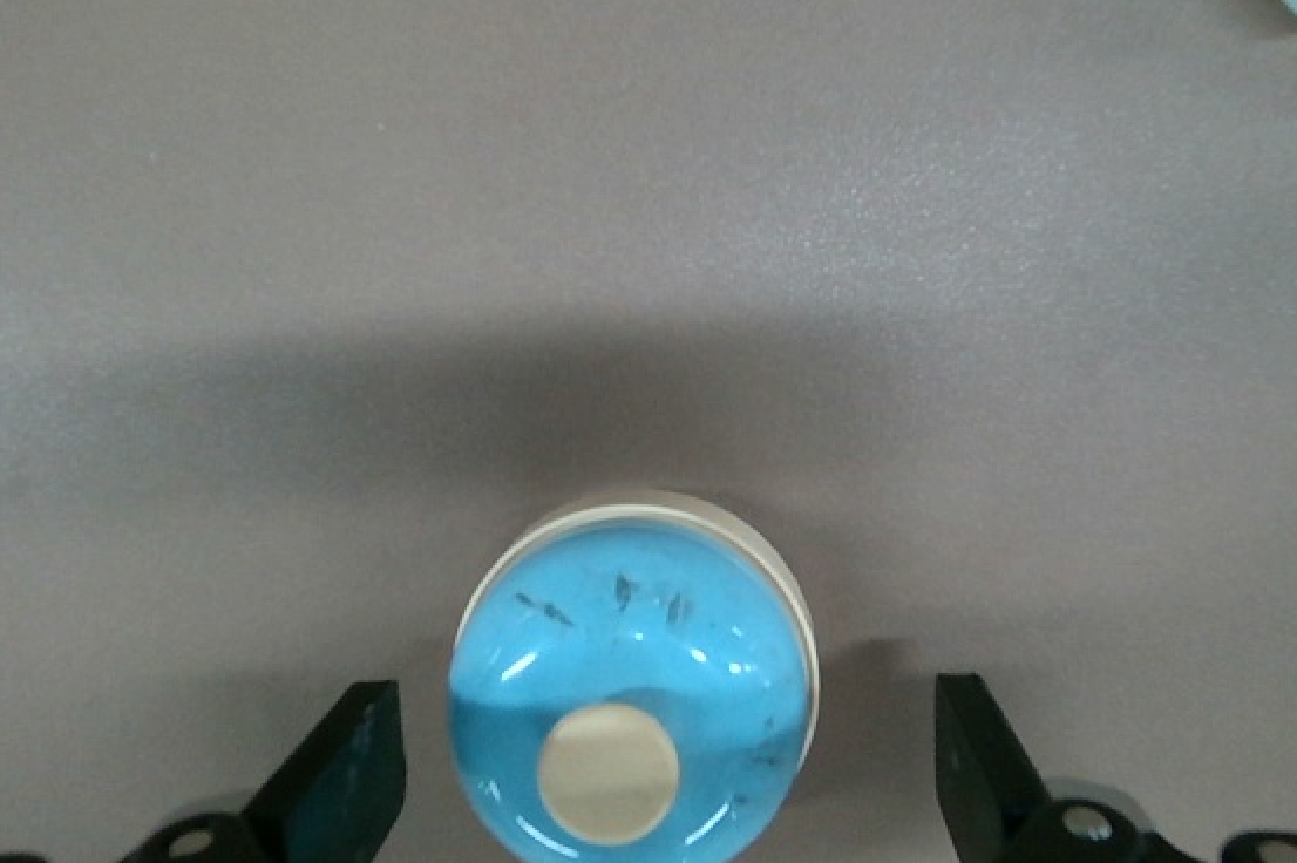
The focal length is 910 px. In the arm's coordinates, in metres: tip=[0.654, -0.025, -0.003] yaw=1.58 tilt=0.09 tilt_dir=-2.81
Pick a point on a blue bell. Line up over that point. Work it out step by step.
Blue bell: pixel (634, 721)
Spot straight below the gripper: (668, 695)
Error right in the picture: about -0.001 m
Error up in the picture: about 0.012 m (measured in the arm's xy plane; from this camera angle, the point appears below the landing spot)
Picture right, in the arm's axes = (cos(yaw), sin(yaw)) = (cos(1.58), sin(1.58)) = (-0.009, 1.000)
Picture up, in the arm's axes = (-sin(yaw), cos(yaw)) = (-1.000, -0.009)
Move = error right * picture right + error up * picture up = -0.001 * (-0.009, 1.000) + 0.012 * (-1.000, -0.009) = (-0.012, -0.001) m
Target = tip + move = (0.654, -0.025) + (-0.012, -0.001) = (0.642, -0.026) m
Distance to move = sqrt((-0.012)^2 + (-0.001)^2) = 0.012 m
Lined up before the move (within 0.02 m)? 0.012 < 0.02, so yes
